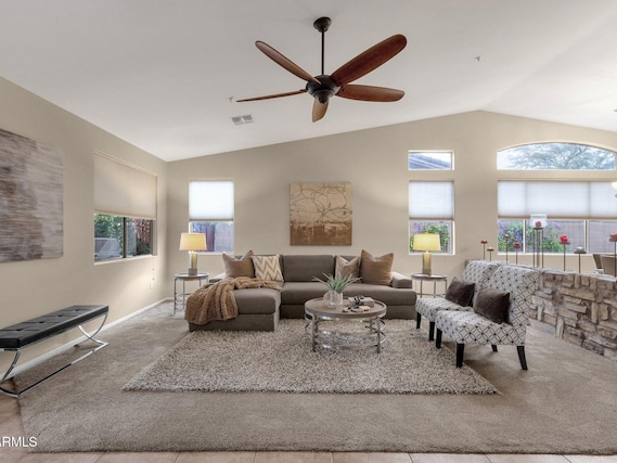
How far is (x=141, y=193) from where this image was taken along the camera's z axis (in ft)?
17.5

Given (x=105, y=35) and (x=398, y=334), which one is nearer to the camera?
(x=105, y=35)

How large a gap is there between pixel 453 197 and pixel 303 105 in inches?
130

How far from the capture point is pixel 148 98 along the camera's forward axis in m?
3.71

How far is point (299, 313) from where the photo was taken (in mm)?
4741

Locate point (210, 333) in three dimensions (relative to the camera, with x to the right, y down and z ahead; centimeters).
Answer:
(-113, 118, 399)

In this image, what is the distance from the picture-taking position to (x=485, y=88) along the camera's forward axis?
504cm

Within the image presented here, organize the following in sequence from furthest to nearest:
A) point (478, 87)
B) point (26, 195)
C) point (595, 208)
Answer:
point (595, 208), point (478, 87), point (26, 195)

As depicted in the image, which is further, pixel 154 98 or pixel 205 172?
pixel 205 172

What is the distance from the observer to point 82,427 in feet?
6.97

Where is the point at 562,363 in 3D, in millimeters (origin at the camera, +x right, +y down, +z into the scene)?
(2338, 1219, 3205)

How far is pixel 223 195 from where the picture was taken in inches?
247

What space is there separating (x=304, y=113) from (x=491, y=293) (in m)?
3.34

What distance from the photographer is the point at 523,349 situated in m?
3.07

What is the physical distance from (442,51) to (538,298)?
314cm

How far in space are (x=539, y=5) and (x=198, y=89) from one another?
335cm

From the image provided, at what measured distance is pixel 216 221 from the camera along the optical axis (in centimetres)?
628

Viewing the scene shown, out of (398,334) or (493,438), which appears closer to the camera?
(493,438)

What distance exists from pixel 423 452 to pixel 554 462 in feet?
2.21

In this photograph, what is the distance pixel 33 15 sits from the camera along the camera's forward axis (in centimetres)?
221

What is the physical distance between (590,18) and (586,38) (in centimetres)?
39

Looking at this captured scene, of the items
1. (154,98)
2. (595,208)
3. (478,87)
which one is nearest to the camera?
(154,98)

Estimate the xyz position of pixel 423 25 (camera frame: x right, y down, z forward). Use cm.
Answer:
(107, -192, 322)
